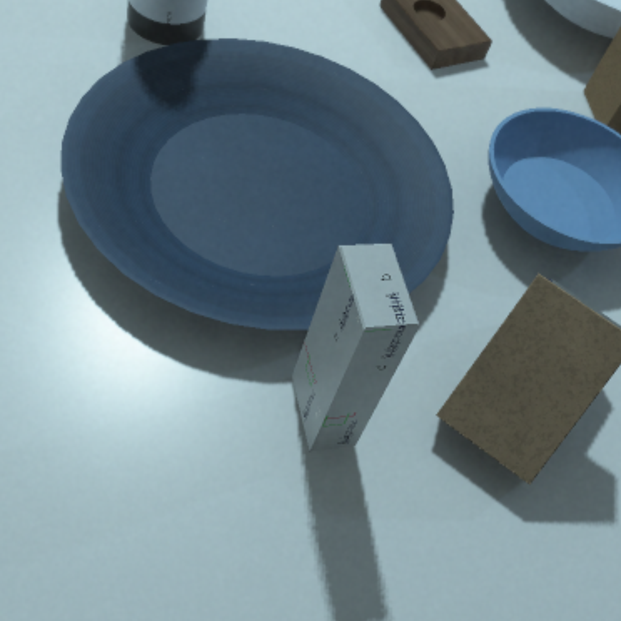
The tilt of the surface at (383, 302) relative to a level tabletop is 0°.
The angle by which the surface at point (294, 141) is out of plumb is 90°.
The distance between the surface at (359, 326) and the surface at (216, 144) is 20 centimetres.
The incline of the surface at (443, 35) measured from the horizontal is 0°.
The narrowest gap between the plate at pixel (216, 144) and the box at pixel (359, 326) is 1 centimetre.
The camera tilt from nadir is 37°.
